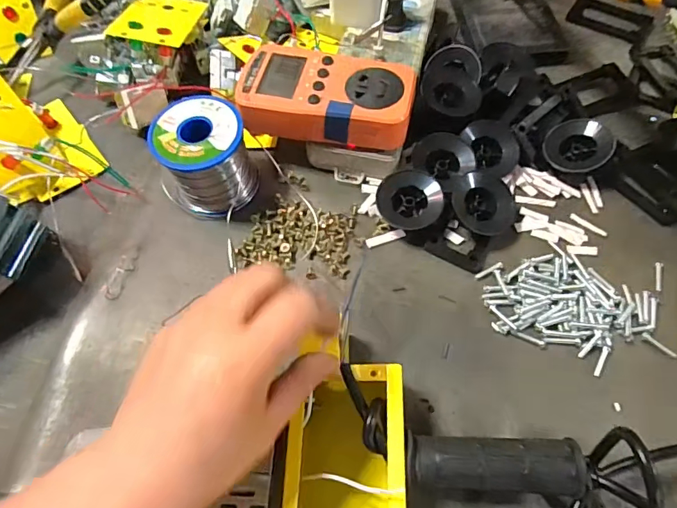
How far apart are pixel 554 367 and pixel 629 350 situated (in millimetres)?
54

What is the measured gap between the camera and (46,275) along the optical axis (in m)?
0.33

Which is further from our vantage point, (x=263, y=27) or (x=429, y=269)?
(x=263, y=27)

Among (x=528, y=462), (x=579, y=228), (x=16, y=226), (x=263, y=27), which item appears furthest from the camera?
(x=263, y=27)

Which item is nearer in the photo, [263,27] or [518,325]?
[518,325]

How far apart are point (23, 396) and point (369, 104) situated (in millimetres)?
302

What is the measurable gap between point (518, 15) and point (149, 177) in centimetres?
37.9

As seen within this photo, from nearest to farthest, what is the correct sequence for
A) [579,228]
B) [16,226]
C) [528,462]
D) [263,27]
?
[528,462], [16,226], [579,228], [263,27]

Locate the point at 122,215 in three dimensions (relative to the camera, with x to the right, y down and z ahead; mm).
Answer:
(-172, -31, 357)

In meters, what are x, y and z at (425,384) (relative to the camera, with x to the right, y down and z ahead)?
(0.056, 0.084, 0.289)

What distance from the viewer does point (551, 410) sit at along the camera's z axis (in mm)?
281

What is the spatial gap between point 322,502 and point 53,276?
0.799 feet

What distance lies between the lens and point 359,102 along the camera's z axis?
1.039 feet

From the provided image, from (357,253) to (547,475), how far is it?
18.1 cm

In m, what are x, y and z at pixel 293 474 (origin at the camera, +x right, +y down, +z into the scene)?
(-0.023, 0.114, 0.231)

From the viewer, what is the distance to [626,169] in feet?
1.20

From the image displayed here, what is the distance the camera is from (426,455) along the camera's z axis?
0.23 metres

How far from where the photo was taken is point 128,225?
0.35 m

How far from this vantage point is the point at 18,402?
0.29 m

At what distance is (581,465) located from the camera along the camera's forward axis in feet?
0.73

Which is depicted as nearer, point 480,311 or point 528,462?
point 528,462

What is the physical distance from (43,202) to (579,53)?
0.50 m

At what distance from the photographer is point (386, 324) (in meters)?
0.31
